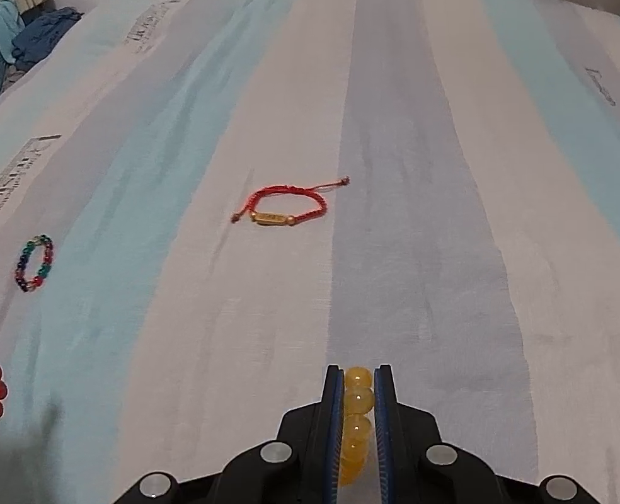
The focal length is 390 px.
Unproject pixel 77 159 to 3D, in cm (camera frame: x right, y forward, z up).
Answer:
(-33.5, 47.5, 13.6)

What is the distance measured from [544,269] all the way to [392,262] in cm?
13.6

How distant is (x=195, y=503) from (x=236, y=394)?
20.1cm

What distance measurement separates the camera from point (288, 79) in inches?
21.52

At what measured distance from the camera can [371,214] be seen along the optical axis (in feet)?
1.143

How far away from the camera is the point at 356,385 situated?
0.123 metres

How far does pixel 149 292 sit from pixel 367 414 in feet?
0.818

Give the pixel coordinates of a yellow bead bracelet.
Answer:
(355, 428)

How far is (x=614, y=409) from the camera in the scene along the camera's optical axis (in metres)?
0.208

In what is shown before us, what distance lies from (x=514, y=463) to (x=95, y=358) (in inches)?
12.81

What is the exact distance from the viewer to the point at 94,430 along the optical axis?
24.1cm

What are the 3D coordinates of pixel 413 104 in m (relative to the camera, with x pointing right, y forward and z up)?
(0.131, 0.476, 0.197)

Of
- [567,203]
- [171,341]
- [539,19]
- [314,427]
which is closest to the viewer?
[314,427]

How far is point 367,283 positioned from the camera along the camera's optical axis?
300mm

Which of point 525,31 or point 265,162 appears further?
point 525,31

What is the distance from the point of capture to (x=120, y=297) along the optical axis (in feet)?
1.028

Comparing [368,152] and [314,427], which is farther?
[368,152]

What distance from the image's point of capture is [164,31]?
77.3 centimetres
